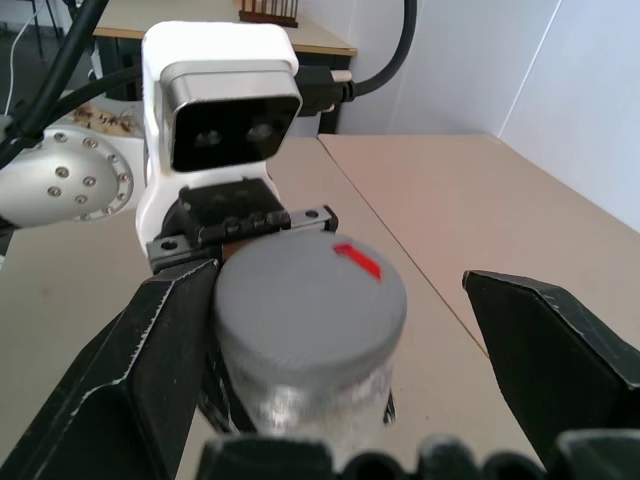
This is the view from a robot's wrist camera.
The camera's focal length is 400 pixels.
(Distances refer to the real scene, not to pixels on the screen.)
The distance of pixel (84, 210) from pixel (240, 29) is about 5.4 in.
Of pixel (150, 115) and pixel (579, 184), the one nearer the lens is pixel (150, 115).
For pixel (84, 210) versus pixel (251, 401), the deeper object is pixel (84, 210).
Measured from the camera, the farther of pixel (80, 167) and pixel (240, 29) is pixel (80, 167).
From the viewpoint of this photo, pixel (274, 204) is 5.6 in away.
